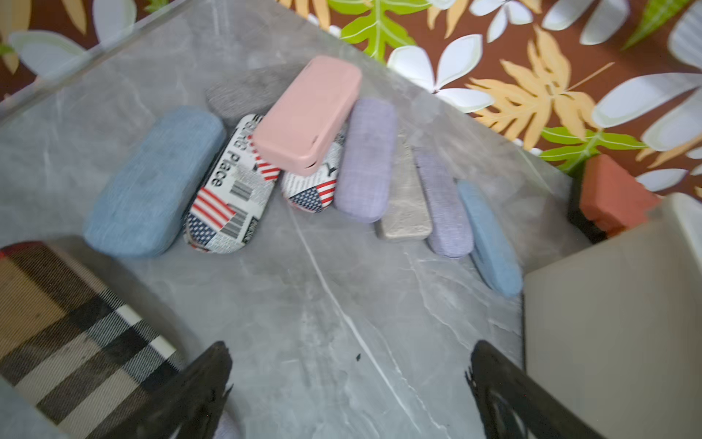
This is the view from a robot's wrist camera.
| which farther pixel (385, 90) vs pixel (351, 295) | pixel (385, 90) |
| which farther pixel (502, 59) vs pixel (291, 216) | pixel (502, 59) |
| which farther pixel (475, 270) vs pixel (593, 238) | pixel (593, 238) |
| depth at pixel (322, 29) | 46.4 cm |
| real distance pixel (351, 295) to pixel (291, 216) | 10.6 cm |
